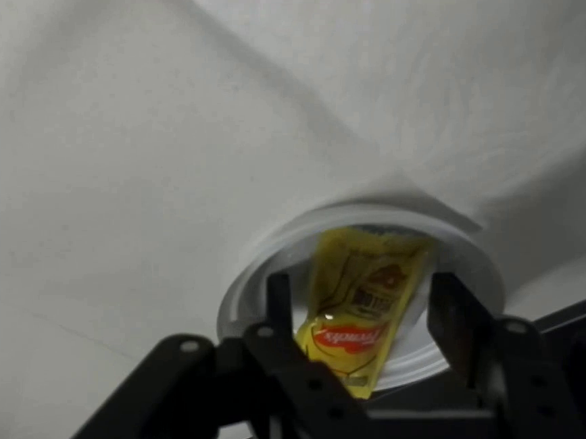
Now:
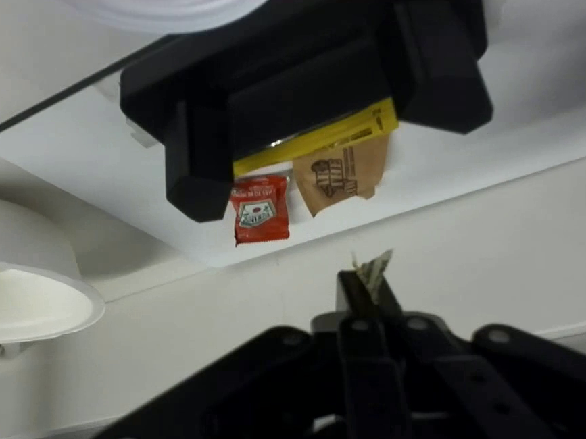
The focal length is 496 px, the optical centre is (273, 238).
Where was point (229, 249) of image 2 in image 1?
out of view
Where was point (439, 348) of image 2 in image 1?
on the gripper
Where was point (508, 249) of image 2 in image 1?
out of view
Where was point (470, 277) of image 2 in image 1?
out of view
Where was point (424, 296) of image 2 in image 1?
out of view
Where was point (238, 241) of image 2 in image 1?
out of view
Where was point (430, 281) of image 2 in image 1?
out of view
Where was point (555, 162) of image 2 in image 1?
out of view
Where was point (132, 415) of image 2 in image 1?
on the gripper
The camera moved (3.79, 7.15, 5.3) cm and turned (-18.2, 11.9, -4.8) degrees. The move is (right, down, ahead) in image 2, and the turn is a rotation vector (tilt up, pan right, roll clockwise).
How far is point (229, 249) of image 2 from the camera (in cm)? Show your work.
Match in image 1: out of view, so can't triangulate
Depth by eye ≈ 35.3 cm
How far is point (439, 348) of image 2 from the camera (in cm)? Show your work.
Match in image 1: it moves with the camera, so can't triangulate
Depth by eye ≈ 11.3 cm
